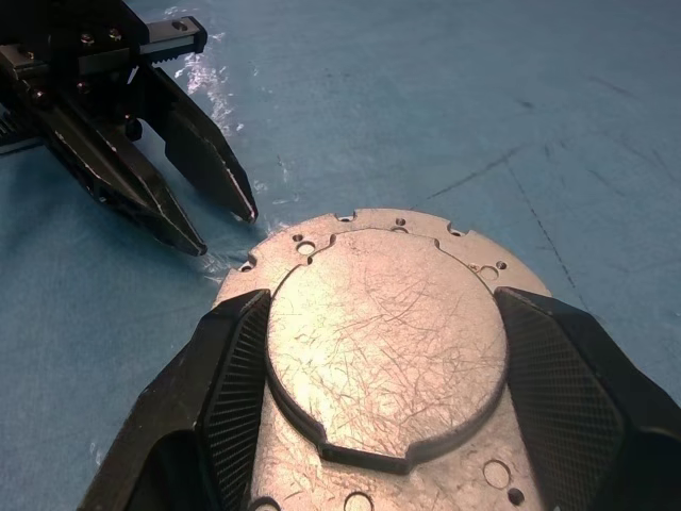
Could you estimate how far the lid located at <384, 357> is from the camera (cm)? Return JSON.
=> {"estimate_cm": 9.3}
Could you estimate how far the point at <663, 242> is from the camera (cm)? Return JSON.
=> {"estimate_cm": 17.4}
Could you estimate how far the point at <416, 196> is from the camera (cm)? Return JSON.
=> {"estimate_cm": 19.2}
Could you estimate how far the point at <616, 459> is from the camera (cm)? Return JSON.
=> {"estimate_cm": 6.1}
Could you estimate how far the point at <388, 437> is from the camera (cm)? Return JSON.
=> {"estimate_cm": 8.2}
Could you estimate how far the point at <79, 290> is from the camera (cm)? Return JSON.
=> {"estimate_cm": 15.5}
